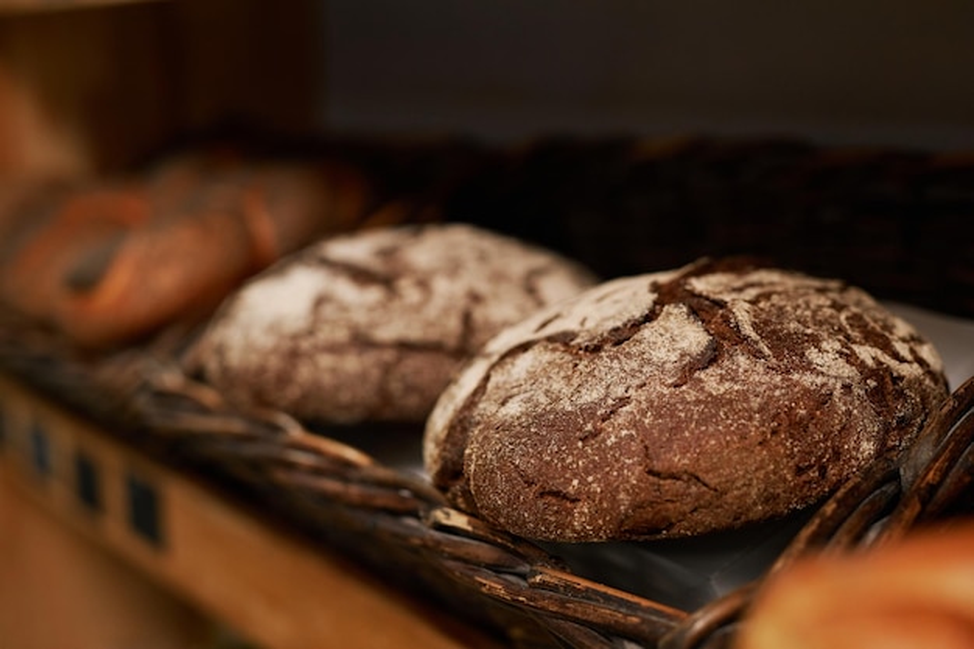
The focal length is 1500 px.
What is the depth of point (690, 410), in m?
0.61
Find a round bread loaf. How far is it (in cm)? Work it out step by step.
Location: (677, 405)
Opposite edges: (425, 452), (938, 358)
Size in the image = √((938 - 425)² + (452 - 358)²) = 522 px
Physical size ≈ 22.0 cm
Depth = focal length · physical size / size in the image = 1500 · 22.0 / 522 = 63.2 cm
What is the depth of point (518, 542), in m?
0.64
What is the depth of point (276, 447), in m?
0.78
